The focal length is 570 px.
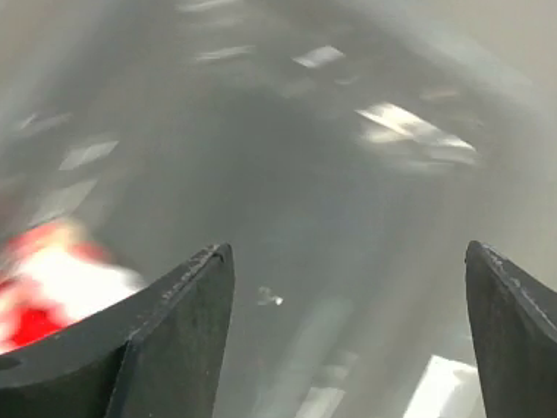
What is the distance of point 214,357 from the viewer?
0.134 metres

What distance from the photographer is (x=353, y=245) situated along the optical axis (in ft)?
1.412

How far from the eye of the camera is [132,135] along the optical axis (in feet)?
1.419

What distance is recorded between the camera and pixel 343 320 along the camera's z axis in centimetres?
42.3

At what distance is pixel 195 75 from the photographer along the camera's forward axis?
44.1cm

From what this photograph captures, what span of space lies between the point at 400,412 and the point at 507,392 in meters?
0.333

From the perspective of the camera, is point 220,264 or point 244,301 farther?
point 244,301

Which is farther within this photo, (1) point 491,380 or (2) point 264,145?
(2) point 264,145

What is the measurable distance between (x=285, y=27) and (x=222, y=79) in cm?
6.3

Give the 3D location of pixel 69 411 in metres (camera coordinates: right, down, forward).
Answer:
(-0.024, 0.023, 0.069)

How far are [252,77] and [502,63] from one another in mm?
207

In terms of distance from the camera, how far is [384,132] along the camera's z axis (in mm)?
441

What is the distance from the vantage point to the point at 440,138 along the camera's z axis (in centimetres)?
44.3

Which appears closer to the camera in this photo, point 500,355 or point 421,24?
point 500,355

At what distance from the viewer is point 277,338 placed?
419 mm

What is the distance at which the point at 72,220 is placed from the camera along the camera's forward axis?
1.385 ft

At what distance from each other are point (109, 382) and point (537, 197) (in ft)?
1.414

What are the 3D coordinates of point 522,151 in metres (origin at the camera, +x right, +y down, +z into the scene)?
(0.199, -0.046, 0.446)

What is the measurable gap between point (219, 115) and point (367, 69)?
0.120 meters

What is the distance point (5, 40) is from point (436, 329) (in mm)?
385

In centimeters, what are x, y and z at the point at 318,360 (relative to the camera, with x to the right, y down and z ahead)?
(3.0, 10.9, 41.8)
